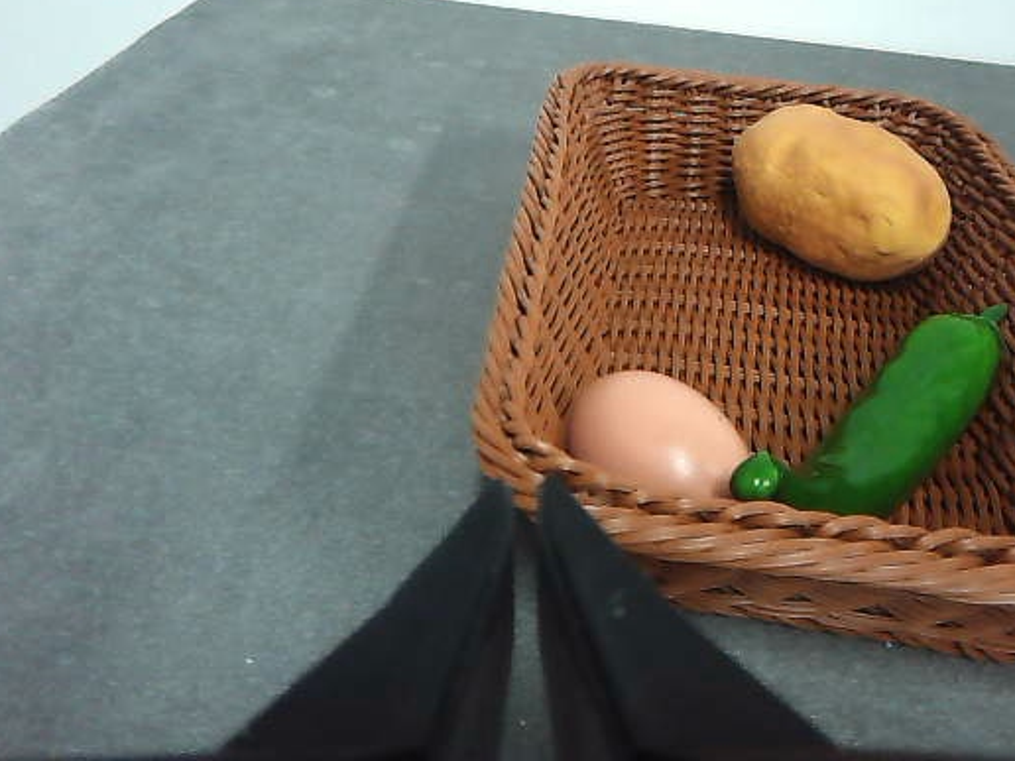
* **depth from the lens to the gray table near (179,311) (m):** 0.34
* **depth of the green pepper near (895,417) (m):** 0.27
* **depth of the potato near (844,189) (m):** 0.35
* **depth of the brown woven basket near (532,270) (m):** 0.27
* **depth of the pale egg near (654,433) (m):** 0.24
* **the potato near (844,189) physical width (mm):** 64
